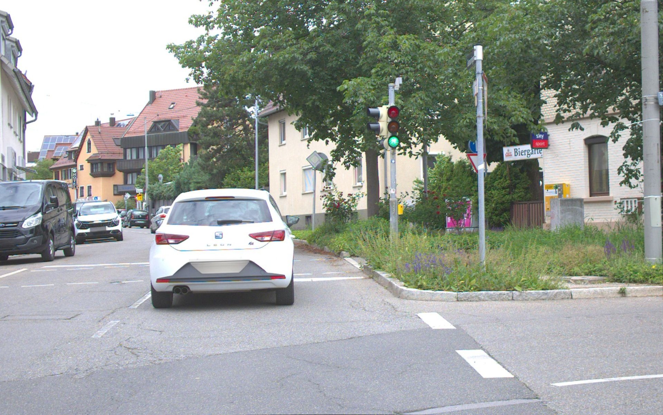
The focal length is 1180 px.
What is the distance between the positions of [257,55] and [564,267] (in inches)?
486

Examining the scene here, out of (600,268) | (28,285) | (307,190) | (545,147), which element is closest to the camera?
(600,268)

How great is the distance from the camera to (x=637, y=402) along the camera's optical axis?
7816 mm

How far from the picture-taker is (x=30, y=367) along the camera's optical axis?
9874mm

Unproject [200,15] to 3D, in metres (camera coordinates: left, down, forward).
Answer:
(3.54, -5.12, 32.43)

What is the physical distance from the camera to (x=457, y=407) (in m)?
7.88

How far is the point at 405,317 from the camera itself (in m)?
13.1

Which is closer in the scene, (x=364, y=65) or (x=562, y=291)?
(x=562, y=291)

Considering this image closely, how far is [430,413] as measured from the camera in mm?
7715

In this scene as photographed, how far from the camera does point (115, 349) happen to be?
35.7 ft

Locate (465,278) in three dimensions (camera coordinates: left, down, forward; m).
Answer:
(-1.70, 0.93, 14.72)

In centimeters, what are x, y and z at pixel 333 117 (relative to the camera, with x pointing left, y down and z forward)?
(-12, -251, 3487)

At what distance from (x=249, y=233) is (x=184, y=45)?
1910 cm

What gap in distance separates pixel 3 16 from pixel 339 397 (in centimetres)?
3962

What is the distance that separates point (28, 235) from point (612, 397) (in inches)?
821

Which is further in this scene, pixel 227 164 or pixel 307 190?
pixel 227 164

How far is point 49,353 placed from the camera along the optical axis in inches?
415

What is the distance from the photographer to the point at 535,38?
2008cm

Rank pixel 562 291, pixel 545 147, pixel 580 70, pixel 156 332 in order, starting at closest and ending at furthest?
pixel 156 332
pixel 562 291
pixel 580 70
pixel 545 147

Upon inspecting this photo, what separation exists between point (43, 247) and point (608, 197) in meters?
18.0

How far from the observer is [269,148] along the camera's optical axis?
2960 inches

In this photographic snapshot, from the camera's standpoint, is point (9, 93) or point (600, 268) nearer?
point (600, 268)

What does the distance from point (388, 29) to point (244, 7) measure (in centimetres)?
586
